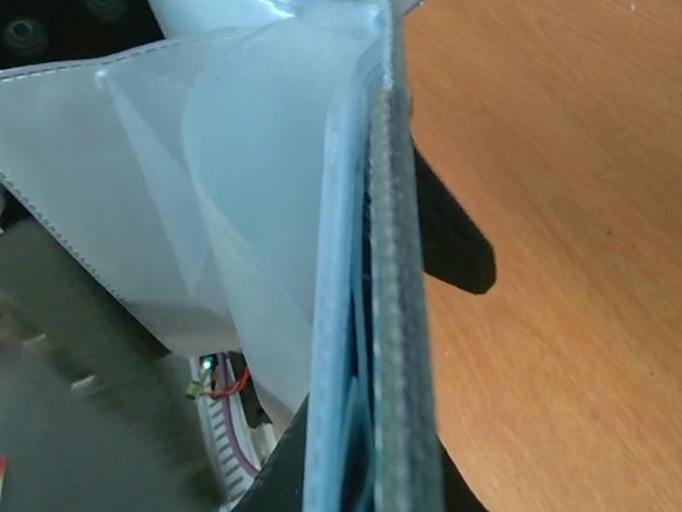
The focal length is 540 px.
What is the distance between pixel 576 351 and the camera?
1.185ft

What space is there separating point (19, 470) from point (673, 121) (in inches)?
28.93

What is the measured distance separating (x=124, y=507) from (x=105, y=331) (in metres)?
0.437

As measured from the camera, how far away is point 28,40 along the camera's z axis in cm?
11.9

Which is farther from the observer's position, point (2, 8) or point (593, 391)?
point (593, 391)

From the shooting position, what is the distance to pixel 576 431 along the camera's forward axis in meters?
0.342

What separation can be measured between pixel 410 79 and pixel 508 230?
0.220 meters

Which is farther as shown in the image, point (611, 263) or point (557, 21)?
point (557, 21)

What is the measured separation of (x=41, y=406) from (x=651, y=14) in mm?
757

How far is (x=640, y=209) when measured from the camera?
0.375 m

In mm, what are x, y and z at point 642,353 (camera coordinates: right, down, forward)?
(191, 61, 339)

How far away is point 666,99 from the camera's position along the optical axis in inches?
15.61

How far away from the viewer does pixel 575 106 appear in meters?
0.437

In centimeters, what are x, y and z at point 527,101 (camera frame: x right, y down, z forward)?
(16.5, -13.7, 46.6)

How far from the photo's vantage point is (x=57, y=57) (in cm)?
12.6

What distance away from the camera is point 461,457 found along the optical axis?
375 mm

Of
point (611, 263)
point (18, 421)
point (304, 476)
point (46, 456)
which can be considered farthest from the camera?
point (18, 421)

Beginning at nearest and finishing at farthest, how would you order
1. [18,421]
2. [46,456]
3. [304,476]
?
[304,476], [46,456], [18,421]

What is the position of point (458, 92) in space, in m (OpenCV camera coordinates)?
(0.114, -0.158, 0.514)

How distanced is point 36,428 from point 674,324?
65.9 cm

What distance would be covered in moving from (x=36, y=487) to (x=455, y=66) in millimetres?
626

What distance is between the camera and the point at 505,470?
356mm

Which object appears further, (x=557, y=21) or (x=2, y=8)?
(x=557, y=21)
